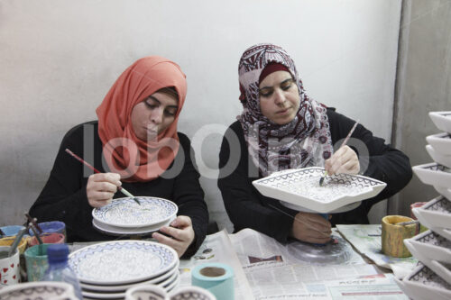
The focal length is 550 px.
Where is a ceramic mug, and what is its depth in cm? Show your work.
Location: (397, 235)
Edges: (394, 257), (399, 215)
Size in pixels = sqrt((399 - 394)^2 + (257 - 215)^2) = 42 px
Real size ≈ 9.7 cm
Depth = focal length * real size / size in pixels = 550 * 9.7 / 42 = 127.0 cm
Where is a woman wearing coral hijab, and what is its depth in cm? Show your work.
Location: (131, 159)
Edges: (89, 240), (176, 65)
Size in pixels = sqrt((176 - 89)^2 + (240 - 65)^2) = 195 px
Real size ≈ 55.1 cm
Depth = focal length * real size / size in pixels = 550 * 55.1 / 195 = 155.4 cm
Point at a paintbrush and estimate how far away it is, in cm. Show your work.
Location: (98, 171)
Edges: (66, 149), (140, 203)
Size in pixels = sqrt((140 - 66)^2 + (203 - 149)^2) = 92 px
Real size ≈ 21.5 cm
Depth = focal length * real size / size in pixels = 550 * 21.5 / 92 = 128.5 cm
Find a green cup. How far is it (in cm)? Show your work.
Location: (36, 261)
Edges: (33, 280), (39, 245)
Size in pixels = sqrt((39 - 33)^2 + (280 - 245)^2) = 36 px
Real size ≈ 6.8 cm
Depth = focal length * real size / size in pixels = 550 * 6.8 / 36 = 103.9 cm
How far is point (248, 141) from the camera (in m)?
1.644
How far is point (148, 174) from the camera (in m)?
1.569
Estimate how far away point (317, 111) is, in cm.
163.3
